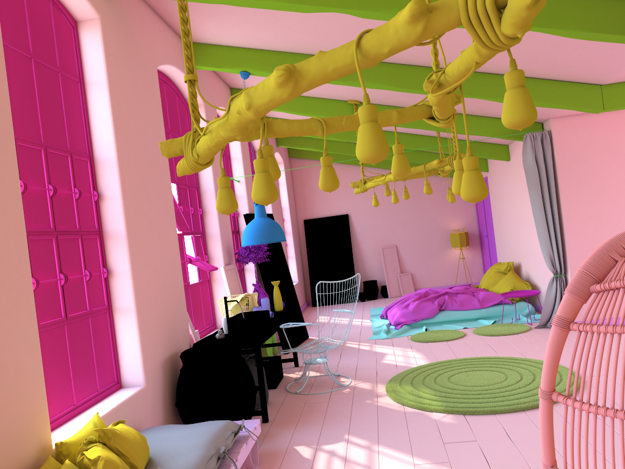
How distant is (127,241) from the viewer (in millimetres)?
4211

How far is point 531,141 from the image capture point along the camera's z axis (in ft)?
24.7

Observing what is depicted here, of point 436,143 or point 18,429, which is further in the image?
point 436,143

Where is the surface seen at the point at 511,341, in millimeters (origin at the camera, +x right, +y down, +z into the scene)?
(2664, 1344, 7258)

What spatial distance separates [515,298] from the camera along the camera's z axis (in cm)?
869

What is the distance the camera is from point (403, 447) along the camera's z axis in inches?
164

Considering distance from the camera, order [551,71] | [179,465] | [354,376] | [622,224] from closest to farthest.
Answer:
[179,465] → [551,71] → [354,376] → [622,224]

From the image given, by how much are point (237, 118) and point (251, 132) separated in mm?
567

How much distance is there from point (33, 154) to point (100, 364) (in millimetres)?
1568

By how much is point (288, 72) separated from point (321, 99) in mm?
6613

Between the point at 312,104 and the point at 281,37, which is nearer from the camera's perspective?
the point at 281,37

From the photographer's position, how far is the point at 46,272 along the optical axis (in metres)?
3.48

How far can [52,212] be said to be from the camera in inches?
142

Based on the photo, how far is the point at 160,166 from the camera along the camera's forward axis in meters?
5.05

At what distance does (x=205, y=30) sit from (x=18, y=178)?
11.2ft

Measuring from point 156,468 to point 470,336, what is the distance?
18.6 ft

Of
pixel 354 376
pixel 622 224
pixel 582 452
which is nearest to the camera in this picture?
pixel 582 452

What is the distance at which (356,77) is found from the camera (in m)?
6.04

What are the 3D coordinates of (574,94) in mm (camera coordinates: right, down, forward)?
(2798, -1559, 5790)

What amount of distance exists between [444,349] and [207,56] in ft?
15.6

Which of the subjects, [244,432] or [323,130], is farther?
[244,432]

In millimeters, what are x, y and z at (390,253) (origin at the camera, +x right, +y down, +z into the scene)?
(1952, 325, 13576)

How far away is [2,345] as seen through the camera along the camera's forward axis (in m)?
2.69
